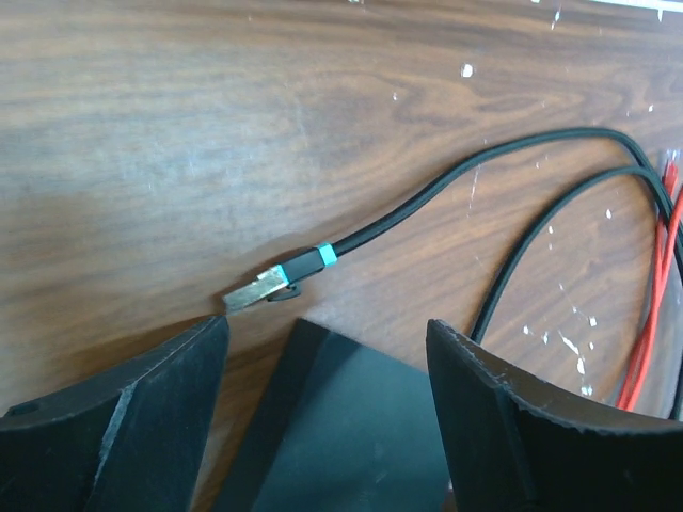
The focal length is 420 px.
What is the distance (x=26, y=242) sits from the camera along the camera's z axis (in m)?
0.117

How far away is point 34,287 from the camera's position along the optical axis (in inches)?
4.70

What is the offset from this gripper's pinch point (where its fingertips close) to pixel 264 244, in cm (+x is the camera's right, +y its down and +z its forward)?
(-2.4, -3.0, 1.1)

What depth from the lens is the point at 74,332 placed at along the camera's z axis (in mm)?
126

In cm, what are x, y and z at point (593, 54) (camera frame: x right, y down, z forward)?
(17.1, -14.2, 28.6)

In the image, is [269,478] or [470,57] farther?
[470,57]

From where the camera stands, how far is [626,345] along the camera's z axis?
0.354 metres

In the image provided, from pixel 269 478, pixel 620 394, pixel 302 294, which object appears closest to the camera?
pixel 269 478

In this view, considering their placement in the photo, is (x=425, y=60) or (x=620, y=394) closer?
(x=425, y=60)

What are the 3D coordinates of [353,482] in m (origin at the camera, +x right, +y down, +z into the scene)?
(0.002, 0.087, 0.161)

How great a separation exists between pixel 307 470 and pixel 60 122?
139 mm

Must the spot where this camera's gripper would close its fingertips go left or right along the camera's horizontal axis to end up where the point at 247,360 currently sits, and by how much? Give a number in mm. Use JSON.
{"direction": "left", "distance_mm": 31}

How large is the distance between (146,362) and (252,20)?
122mm

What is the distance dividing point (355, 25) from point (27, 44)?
117mm

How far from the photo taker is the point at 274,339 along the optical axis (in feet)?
0.541

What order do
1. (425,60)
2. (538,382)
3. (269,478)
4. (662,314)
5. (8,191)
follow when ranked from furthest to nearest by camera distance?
(662,314) > (425,60) > (269,478) > (8,191) > (538,382)

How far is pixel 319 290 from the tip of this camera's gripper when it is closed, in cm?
2.9

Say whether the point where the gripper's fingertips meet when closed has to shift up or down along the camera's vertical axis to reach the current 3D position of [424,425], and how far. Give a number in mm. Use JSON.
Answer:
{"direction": "down", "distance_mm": 48}

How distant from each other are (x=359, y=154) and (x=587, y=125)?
20.1cm

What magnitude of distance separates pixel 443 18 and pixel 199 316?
0.179 meters

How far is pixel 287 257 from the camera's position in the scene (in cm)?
16.5

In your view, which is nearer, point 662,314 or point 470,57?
point 470,57

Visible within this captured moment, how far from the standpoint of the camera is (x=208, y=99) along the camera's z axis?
143 millimetres

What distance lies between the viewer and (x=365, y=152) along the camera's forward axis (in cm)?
18.2

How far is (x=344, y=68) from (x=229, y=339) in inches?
4.67

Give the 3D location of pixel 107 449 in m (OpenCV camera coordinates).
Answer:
(-0.043, 0.034, 0.073)

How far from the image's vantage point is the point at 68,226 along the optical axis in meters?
0.123
